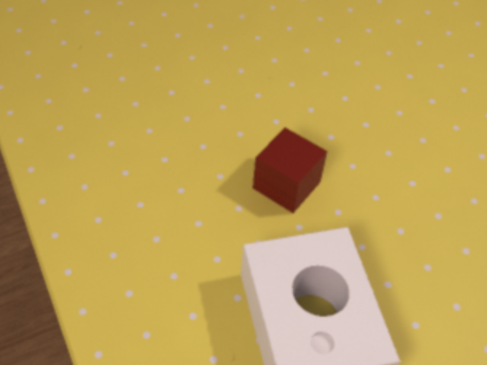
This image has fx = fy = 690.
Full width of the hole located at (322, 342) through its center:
12 millimeters
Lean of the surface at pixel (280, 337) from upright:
90°
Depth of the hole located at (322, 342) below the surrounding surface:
3 millimeters
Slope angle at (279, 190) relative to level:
90°
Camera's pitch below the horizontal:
53°
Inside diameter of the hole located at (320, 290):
31 millimeters
